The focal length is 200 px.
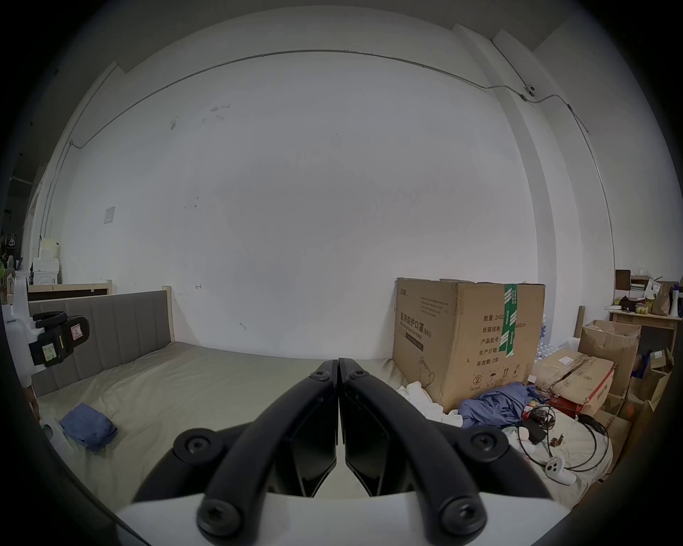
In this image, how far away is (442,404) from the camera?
0.558 m

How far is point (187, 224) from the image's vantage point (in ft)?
3.610

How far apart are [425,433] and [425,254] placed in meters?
1.248

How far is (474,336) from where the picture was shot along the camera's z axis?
1.832 feet

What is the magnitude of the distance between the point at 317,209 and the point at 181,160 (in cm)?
123.3

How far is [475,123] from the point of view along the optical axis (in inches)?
47.03

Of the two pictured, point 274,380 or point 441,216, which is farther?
point 441,216

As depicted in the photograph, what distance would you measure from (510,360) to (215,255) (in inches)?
64.36

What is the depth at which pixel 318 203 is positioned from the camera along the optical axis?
1.150 m

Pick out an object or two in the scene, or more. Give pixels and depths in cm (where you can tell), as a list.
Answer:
- white controller [559, 470]
- crumpled blue garment [495, 402]: 46.8 cm

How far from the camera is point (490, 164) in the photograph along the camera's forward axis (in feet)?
3.939

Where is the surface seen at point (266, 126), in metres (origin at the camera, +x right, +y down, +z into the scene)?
(-0.535, -1.057, 1.132)

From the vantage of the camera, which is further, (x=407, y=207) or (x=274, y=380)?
(x=407, y=207)

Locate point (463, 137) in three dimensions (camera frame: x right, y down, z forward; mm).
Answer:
(984, -1099, 1191)

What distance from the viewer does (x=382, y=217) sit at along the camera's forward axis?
1.168 meters

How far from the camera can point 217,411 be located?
1.691ft

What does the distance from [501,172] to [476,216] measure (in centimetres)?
57.9
